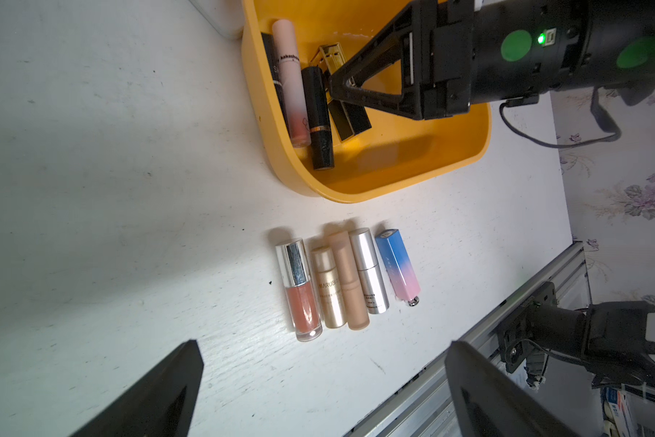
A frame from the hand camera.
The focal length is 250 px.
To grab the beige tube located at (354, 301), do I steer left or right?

right

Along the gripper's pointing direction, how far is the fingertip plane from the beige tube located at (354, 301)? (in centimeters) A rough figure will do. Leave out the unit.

10

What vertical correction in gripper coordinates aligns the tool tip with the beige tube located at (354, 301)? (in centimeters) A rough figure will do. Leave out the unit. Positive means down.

7

